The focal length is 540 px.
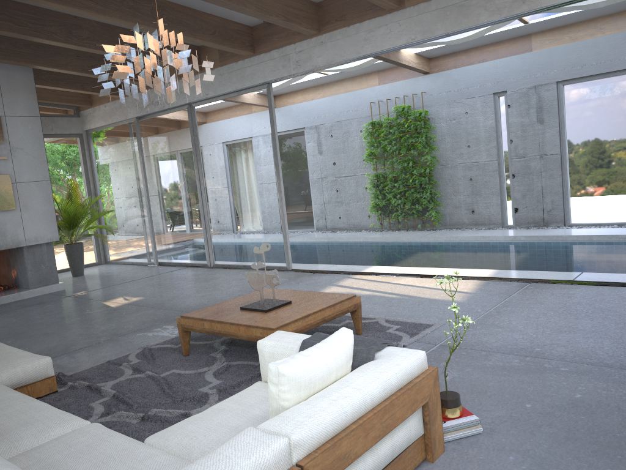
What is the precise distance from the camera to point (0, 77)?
7.83 metres

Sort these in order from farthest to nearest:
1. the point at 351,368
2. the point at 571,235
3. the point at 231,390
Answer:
the point at 571,235 > the point at 231,390 > the point at 351,368

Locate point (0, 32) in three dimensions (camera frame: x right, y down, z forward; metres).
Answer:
(-3.59, -2.32, 6.22)

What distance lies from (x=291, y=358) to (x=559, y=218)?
858 centimetres

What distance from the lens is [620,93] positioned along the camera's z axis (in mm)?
8673

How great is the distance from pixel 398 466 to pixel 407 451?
86 mm

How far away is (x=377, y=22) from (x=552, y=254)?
3924mm

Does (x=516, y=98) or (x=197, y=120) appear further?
(x=516, y=98)

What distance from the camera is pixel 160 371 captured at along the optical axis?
4.13 meters

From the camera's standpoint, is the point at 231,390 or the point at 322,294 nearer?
the point at 231,390

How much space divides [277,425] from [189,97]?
25.0 ft

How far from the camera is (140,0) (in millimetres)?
6248

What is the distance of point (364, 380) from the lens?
2.22 m

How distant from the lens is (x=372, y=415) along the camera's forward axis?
212 cm

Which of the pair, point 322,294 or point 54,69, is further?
point 54,69

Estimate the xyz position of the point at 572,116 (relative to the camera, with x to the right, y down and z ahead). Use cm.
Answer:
(439, -200, 917)

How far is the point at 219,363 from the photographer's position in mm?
4177

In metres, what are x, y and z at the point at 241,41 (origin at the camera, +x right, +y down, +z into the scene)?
(-0.99, -2.65, 7.44)

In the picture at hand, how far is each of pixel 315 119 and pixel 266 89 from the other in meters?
4.79

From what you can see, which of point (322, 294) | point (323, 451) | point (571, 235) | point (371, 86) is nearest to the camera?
point (323, 451)

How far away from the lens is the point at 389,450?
2230 millimetres

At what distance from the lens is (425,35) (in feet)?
19.7

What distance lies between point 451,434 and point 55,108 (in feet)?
33.9
